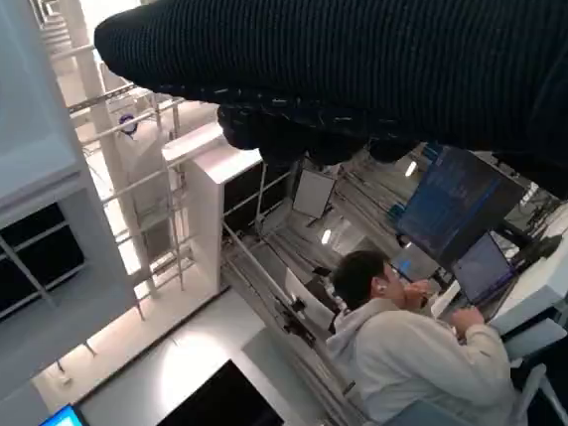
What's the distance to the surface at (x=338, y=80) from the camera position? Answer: 7 cm
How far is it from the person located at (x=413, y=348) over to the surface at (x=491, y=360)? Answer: 18 cm
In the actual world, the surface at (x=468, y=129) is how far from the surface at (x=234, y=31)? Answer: 4 cm
